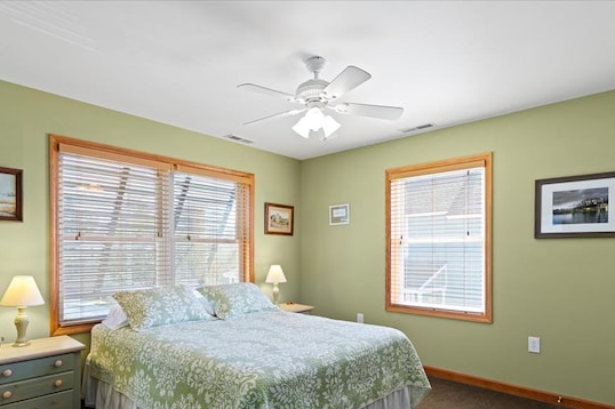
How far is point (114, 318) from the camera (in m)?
3.111
